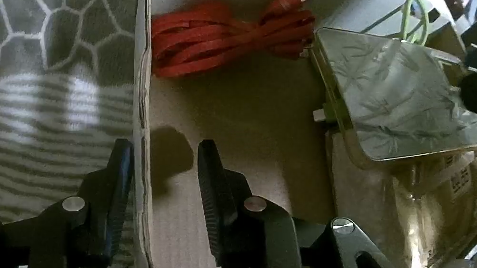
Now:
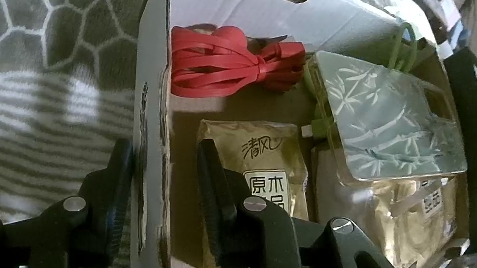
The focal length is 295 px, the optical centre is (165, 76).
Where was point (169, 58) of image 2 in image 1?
[148, 40]
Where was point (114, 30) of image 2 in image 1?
[111, 27]
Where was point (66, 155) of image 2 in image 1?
[68, 153]
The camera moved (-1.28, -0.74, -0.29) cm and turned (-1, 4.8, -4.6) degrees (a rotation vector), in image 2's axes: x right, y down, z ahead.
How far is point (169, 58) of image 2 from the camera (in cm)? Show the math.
Same point in image 1: (148, 40)
Lens distortion: small
Corrected for the turn = (148, 40) rotated by (1, -4.8, 4.6) degrees = (126, 32)
Shift in x = 126 − 169 = -43 px
Pixels from centre = 126 − 165 = -39 px
Depth = (focal length × move right − pixels from centre × move ahead) / shift = (295 × (-1.28) − (-39) × (-0.29)) / (-43) = (-377.6 − 11.31) / (-43) = -388.91 / (-43) = 9.0 cm
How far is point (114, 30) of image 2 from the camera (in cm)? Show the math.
Same point in image 1: (111, 27)
Lens distortion: small
Corrected for the turn = (111, 27) rotated by (1, -4.8, 4.6) degrees = (89, 15)
Shift in x = 89 − 114 = -25 px
Pixels from centre = 89 − 165 = -76 px
Depth = (focal length × move right − pixels from centre × move ahead) / shift = (295 × (-1.28) − (-76) × (-0.29)) / (-25) = (-377.6 − 22.04) / (-25) = -399.64 / (-25) = 16.0 cm
